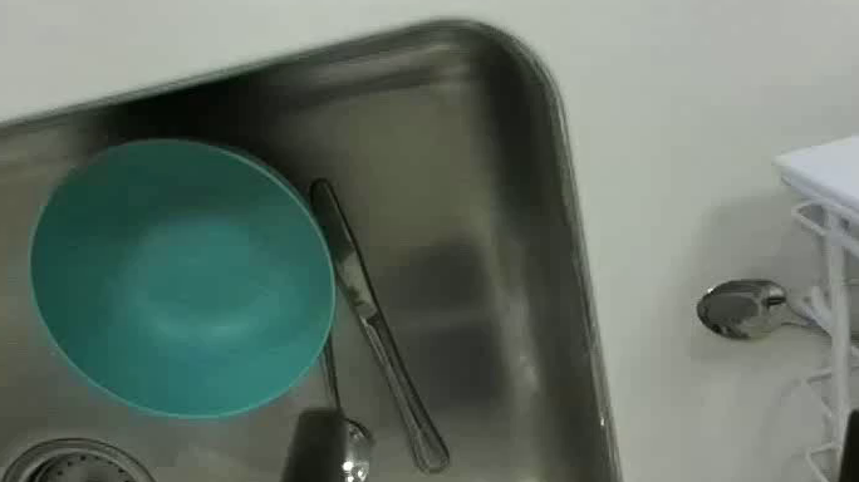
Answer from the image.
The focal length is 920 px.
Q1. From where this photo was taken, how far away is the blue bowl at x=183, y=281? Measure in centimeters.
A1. 59.2 cm.

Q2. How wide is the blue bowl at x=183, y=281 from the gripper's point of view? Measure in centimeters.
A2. 17.7 cm.

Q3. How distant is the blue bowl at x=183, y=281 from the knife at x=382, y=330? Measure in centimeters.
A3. 13.2 cm.

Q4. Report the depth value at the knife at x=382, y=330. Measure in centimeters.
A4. 61.0 cm.

